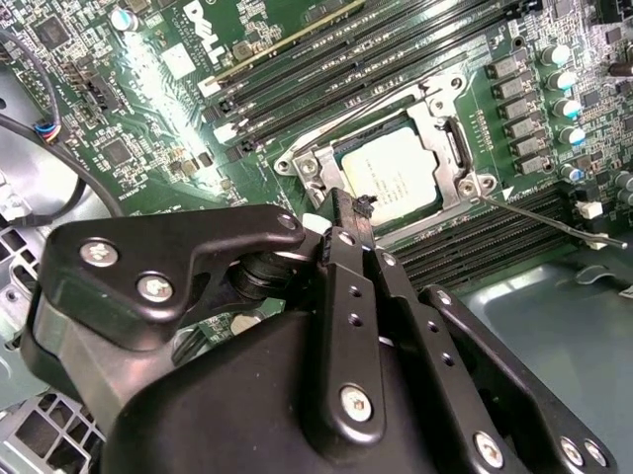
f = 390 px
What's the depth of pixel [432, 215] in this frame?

21.3 centimeters

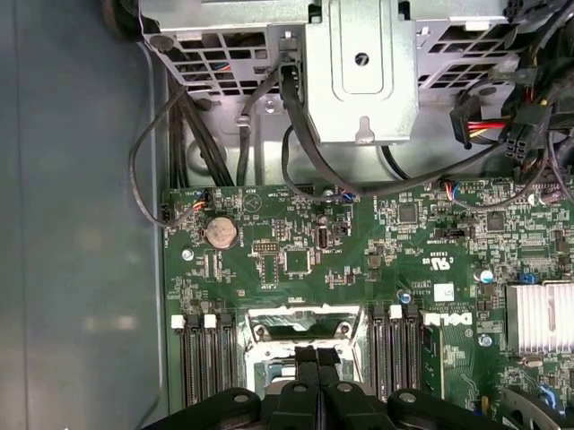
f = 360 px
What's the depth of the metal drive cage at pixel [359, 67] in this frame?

15.3 centimeters

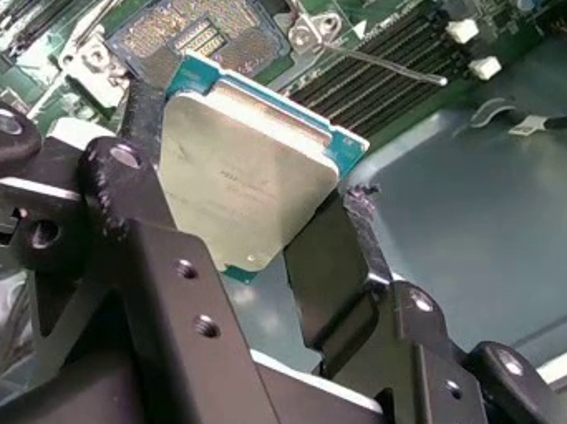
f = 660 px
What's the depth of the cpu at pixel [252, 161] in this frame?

14.2 centimeters

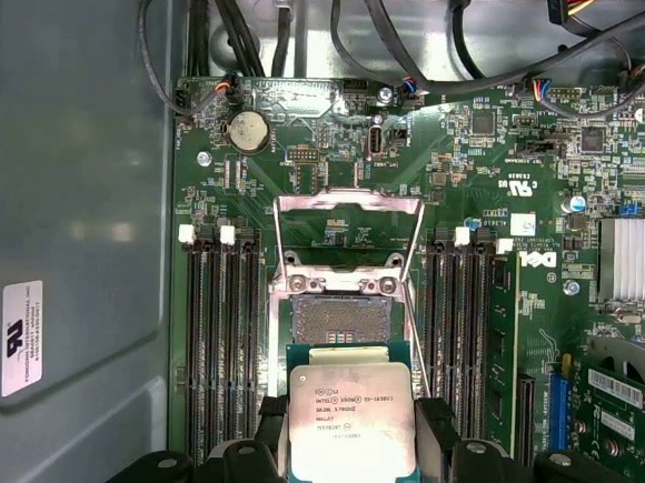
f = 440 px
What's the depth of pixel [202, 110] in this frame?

23.3 centimeters

